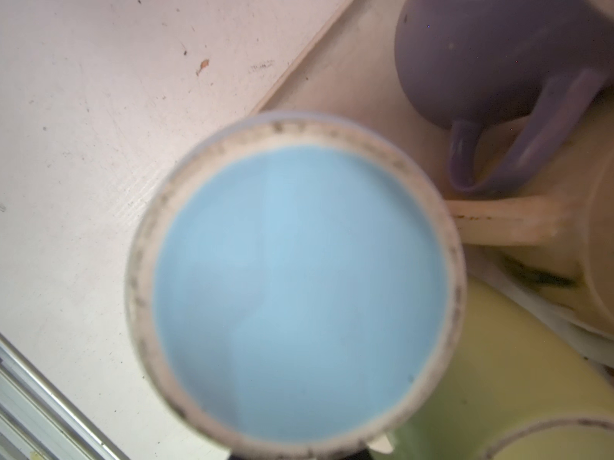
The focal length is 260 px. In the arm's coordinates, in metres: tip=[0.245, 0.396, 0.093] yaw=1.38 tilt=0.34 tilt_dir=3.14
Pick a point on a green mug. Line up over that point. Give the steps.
Green mug: pixel (520, 401)
Going straight down, the gripper lands at: (299, 293)
Error right in the picture ≈ 0.066 m
Error up in the picture ≈ 0.009 m, ignoring height (the point only appears below the landing spot because of the viewpoint)
Picture right, in the arm's axes = (cos(yaw), sin(yaw)) = (cos(1.38), sin(1.38)) = (0.190, 0.982)
Picture up, in the arm's axes = (-sin(yaw), cos(yaw)) = (-0.982, 0.190)
Move = error right × picture right + error up × picture up = 0.066 × (0.190, 0.982) + 0.009 × (-0.982, 0.190) = (0.004, 0.067) m
Goal = tip + move = (0.245, 0.396) + (0.004, 0.067) = (0.249, 0.463) m
Length of the move = √(0.004² + 0.067²) = 0.067 m
Lined up before moving (within 0.02 m)? 0.067 ≥ 0.02, so no
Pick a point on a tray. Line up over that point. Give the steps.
Tray: pixel (340, 79)
Going straight down, the gripper lands at: (299, 293)
Error right in the picture ≈ 0.025 m
Error up in the picture ≈ 0.124 m
Picture right, in the arm's axes = (cos(yaw), sin(yaw)) = (cos(1.38), sin(1.38)) = (0.190, 0.982)
Picture up, in the arm's axes = (-sin(yaw), cos(yaw)) = (-0.982, 0.190)
Move = error right × picture right + error up × picture up = 0.025 × (0.190, 0.982) + 0.124 × (-0.982, 0.190) = (-0.117, 0.048) m
Goal = tip + move = (0.245, 0.396) + (-0.117, 0.048) = (0.128, 0.444) m
Length of the move = √((-0.117)² + 0.048²) = 0.126 m
Lined up before moving (within 0.02 m)? 0.126 ≥ 0.02, so no
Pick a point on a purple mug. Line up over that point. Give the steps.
Purple mug: pixel (494, 61)
Going straight down, the gripper lands at: (299, 293)
Error right in the picture ≈ 0.071 m
Error up in the picture ≈ 0.105 m
Picture right, in the arm's axes = (cos(yaw), sin(yaw)) = (cos(1.38), sin(1.38)) = (0.190, 0.982)
Picture up, in the arm's axes = (-sin(yaw), cos(yaw)) = (-0.982, 0.190)
Move = error right × picture right + error up × picture up = 0.071 × (0.190, 0.982) + 0.105 × (-0.982, 0.190) = (-0.090, 0.090) m
Goal = tip + move = (0.245, 0.396) + (-0.090, 0.090) = (0.155, 0.486) m
Length of the move = √((-0.090)² + 0.090²) = 0.127 m
Lined up before moving (within 0.02 m)? 0.127 ≥ 0.02, so no
